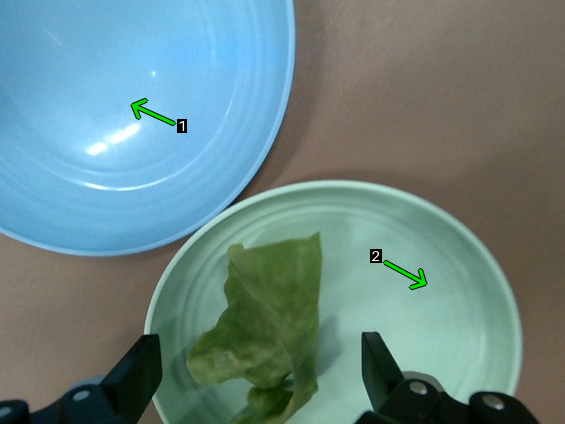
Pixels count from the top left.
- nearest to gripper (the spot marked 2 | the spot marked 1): the spot marked 2
